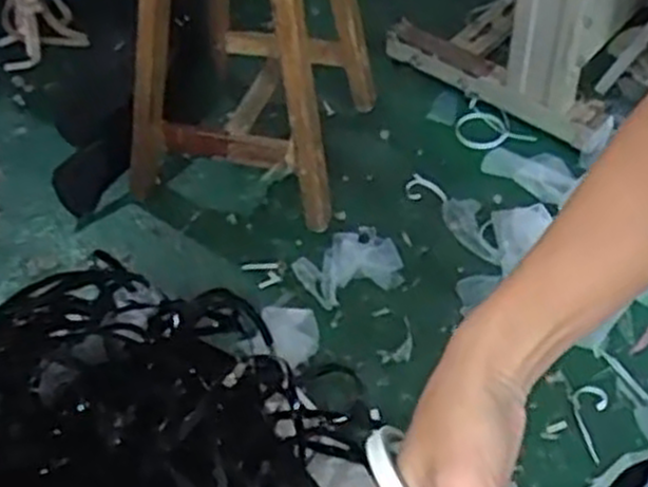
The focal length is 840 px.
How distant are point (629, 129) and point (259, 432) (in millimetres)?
695

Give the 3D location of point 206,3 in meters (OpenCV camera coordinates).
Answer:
(-0.188, -0.385, 1.357)

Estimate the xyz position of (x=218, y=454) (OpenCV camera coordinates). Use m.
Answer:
(-0.110, 0.223, 0.892)

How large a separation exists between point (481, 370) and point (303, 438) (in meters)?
0.660

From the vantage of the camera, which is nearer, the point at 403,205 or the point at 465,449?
the point at 465,449

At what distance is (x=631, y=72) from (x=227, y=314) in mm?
814

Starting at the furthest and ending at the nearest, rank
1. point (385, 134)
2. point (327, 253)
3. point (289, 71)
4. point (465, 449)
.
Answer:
point (385, 134), point (327, 253), point (289, 71), point (465, 449)

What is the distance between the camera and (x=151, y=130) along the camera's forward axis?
122.1cm

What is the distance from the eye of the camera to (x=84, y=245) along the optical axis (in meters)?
1.271

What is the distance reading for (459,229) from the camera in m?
1.240

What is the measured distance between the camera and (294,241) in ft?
4.043

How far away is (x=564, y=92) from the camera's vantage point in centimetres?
126.7

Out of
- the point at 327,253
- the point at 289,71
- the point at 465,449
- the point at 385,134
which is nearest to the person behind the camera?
the point at 465,449

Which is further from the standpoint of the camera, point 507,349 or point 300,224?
point 300,224

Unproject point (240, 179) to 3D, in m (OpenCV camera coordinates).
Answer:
(-0.130, -0.101, 1.314)

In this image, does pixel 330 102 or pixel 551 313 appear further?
pixel 330 102

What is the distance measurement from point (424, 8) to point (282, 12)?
67.6 centimetres

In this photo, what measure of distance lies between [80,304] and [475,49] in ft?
2.615

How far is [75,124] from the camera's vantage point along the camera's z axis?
1366 mm

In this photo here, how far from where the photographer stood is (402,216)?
4.146ft

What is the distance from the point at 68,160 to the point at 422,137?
56.1 cm

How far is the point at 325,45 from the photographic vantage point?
4.341 ft

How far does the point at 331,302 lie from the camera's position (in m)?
1.163
